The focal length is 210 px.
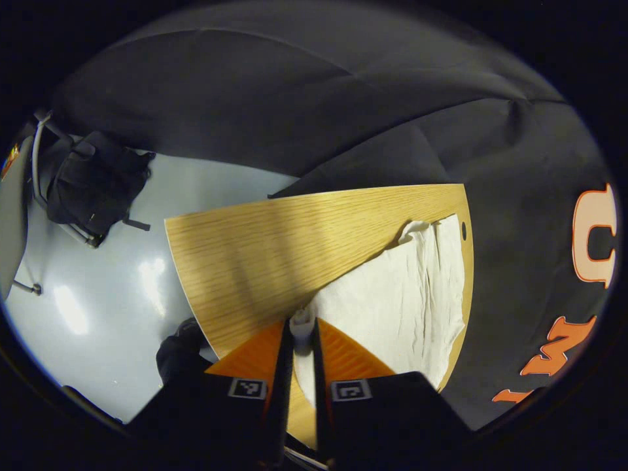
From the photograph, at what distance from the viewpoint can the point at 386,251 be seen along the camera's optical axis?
20.3 centimetres

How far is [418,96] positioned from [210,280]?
54.5 cm

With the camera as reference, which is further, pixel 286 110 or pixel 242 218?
pixel 286 110

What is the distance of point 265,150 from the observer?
660mm

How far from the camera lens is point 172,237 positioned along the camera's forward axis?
94 mm

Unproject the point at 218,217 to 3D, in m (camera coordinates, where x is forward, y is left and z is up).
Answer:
(0.111, 0.055, 0.012)

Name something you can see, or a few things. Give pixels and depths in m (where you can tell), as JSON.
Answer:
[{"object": "black booth cloth", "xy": [344, 98], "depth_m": 0.381}, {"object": "black bag", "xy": [95, 183]}, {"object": "table", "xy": [279, 248], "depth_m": 0.135}, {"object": "pale floor", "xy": [102, 307]}, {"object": "trousers", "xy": [403, 294], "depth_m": 0.221}]

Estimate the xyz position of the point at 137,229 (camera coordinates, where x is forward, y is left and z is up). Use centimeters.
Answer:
(57.9, 65.7, 2.8)

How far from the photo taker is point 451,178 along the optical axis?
0.575 m

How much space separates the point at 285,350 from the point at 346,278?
90mm

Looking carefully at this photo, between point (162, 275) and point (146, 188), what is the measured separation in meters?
0.389

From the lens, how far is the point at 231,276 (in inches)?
4.49

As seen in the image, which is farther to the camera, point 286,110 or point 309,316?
point 286,110

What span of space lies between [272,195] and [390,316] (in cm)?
79.6

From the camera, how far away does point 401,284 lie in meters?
0.219

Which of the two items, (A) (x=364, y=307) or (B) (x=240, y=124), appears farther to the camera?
(B) (x=240, y=124)

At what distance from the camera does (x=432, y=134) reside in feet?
1.461

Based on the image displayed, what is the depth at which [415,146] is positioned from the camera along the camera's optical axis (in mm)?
505
